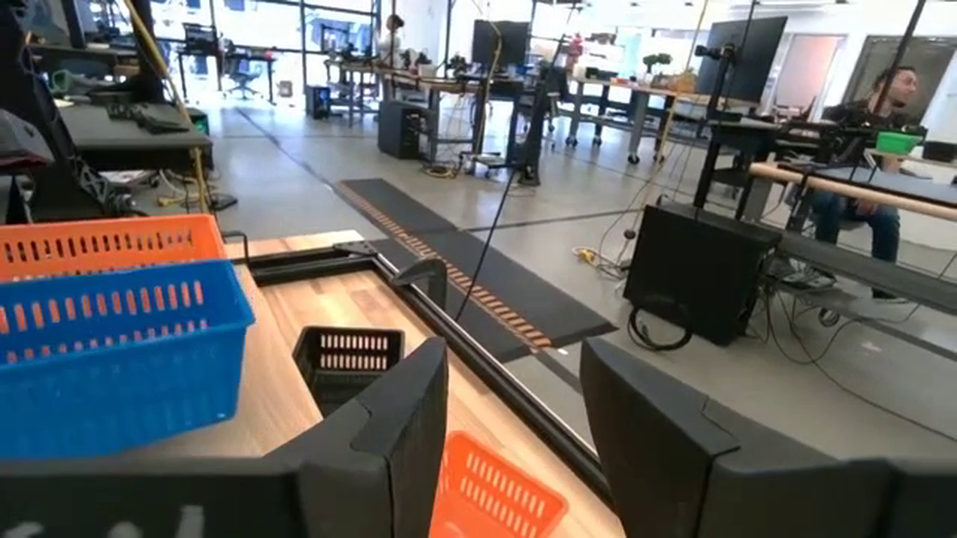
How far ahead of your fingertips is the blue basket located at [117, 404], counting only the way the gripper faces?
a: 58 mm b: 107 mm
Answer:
b
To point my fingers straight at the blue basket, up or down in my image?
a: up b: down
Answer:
b
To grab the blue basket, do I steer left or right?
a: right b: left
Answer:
b
